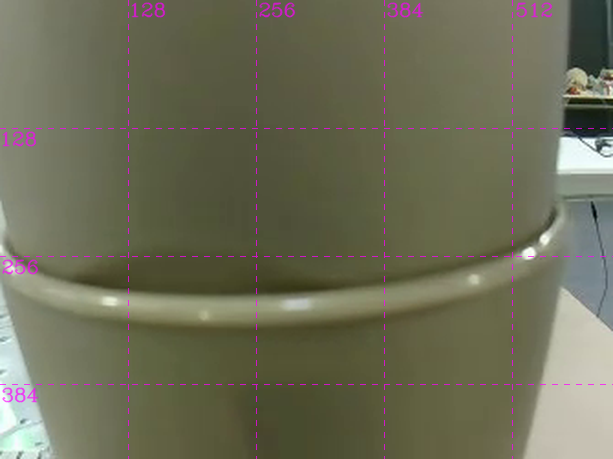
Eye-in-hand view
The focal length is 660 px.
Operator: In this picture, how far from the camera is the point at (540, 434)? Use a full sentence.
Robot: From the lens, the point at (540, 434) is about 21.2 inches away.
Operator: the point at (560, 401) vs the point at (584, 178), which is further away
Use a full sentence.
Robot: Of the two, the point at (560, 401) and the point at (584, 178), the farther is the point at (584, 178).
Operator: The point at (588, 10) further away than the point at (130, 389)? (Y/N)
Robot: Y
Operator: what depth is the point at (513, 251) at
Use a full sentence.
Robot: Seen from the camera, the point at (513, 251) lies at a depth of 2.5 inches.
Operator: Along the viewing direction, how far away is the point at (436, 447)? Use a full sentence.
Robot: Relative to the camera, the point at (436, 447) sits at a depth of 2.6 inches.
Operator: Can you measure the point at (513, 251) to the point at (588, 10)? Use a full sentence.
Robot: Between the point at (513, 251) and the point at (588, 10), the distance is 270.3 inches.
